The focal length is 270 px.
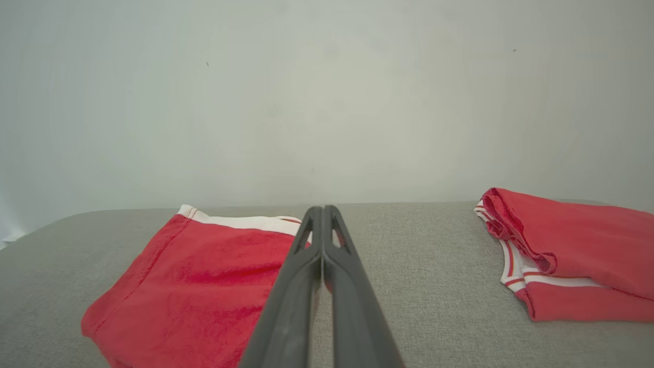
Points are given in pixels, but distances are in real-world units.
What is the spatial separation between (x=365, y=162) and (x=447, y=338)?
41.7 centimetres

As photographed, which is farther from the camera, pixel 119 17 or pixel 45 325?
pixel 119 17

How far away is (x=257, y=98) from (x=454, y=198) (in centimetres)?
46.7

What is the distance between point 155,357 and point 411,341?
0.180m

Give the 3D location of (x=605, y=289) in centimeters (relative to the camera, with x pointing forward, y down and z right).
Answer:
(19.5, 8.5, 22.6)

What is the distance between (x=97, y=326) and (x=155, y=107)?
0.560 m

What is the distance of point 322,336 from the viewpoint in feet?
0.681

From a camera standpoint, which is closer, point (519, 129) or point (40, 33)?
point (519, 129)

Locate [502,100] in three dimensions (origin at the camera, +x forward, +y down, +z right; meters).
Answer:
(0.486, -0.153, 0.319)

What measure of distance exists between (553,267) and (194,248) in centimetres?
30.3

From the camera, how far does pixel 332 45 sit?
1.663 feet

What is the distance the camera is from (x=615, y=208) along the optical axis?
294mm

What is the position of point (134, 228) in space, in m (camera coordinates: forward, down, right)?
(0.427, 0.073, -0.315)

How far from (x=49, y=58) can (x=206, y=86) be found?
0.405 meters

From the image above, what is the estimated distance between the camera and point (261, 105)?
22.43 inches

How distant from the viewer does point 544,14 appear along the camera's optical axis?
0.428 m

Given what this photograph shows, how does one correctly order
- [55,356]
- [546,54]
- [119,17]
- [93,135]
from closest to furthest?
[55,356], [546,54], [119,17], [93,135]

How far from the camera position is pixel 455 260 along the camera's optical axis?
0.882 feet

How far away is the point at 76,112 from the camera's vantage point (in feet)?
2.149

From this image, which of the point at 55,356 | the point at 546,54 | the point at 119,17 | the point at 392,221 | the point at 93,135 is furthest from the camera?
the point at 93,135

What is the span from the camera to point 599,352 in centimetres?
16.6

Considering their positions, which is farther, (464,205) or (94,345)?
(464,205)

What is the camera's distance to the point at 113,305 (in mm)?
194
